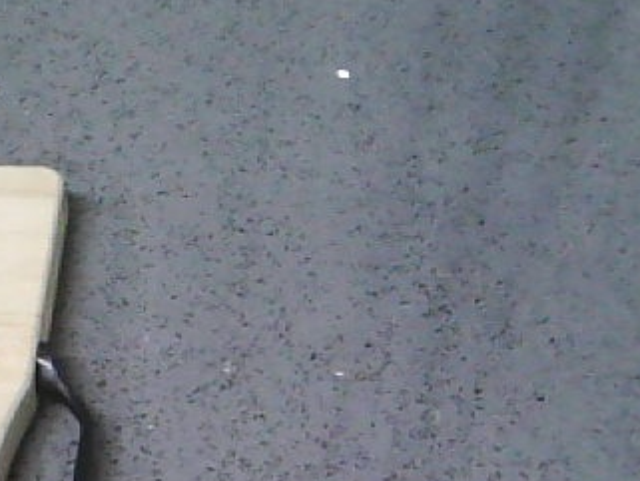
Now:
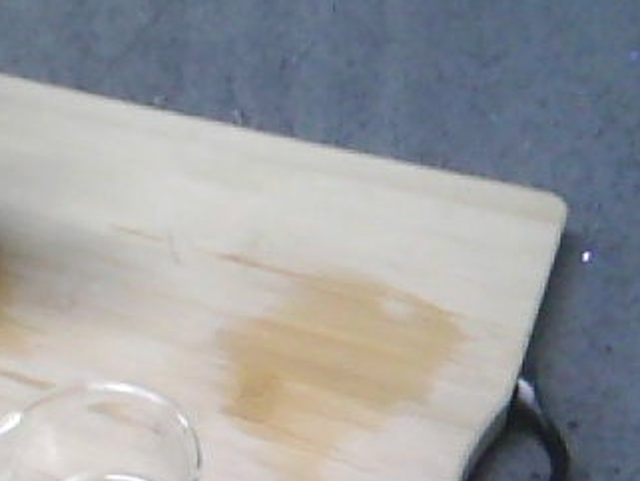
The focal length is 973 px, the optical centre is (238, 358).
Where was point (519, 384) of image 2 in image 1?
[40, 364]
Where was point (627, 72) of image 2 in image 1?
[110, 19]
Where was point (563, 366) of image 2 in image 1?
[87, 330]
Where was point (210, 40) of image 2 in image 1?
out of view
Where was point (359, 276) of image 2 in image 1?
out of view
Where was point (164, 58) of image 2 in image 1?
out of view
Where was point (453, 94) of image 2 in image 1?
out of view
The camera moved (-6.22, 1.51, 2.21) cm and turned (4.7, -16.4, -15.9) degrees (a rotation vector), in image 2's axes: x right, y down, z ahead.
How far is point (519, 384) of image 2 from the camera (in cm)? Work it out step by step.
In image 1: (40, 364)
Lens distortion: small
Without the rotation = (40, 364) rotated by (-4.7, 16.4, 15.9) degrees = (313, 427)
Disparity in x = 313 - 519 = -206 px
Pixels from centre = 313 - 238 = 75 px
Depth = (focal length × move right - pixels from centre × move ahead) / disparity = (973 × (-6.22) - 75 × 2.21) / (-206) = (-6052.06 - 165.75) / (-206) = -6217.81 / (-206) = 30.2 cm
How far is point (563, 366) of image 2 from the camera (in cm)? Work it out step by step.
In image 1: (87, 330)
Lens distortion: small
Without the rotation = (87, 330) rotated by (-4.7, 16.4, 15.9) degrees = (366, 408)
Disparity in x = 366 - 563 = -197 px
Pixels from centre = 366 - 238 = 128 px
Depth = (focal length × move right - pixels from centre × move ahead) / disparity = (973 × (-6.22) - 128 × 2.21) / (-197) = (-6052.06 - 282.88) / (-197) = -6334.94 / (-197) = 32.2 cm
